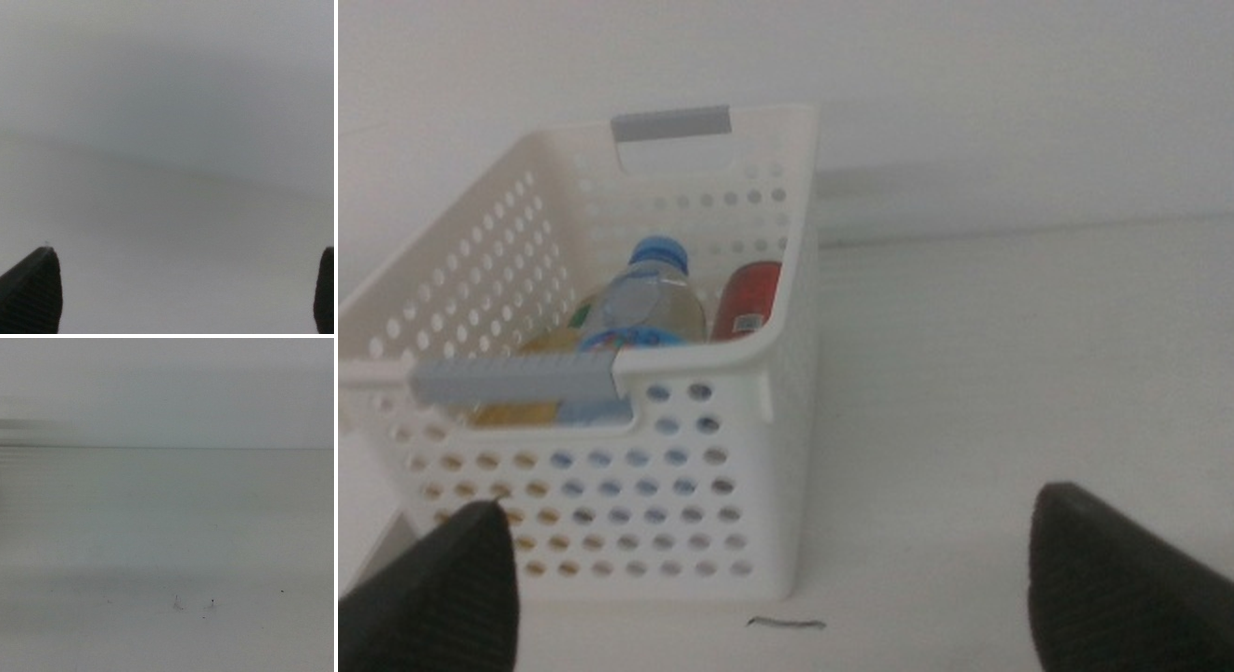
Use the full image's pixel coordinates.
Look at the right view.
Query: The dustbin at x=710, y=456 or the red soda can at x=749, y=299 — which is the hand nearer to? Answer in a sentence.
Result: Of the two candidates, the dustbin at x=710, y=456 and the red soda can at x=749, y=299, the one nearest the TCP is the dustbin.
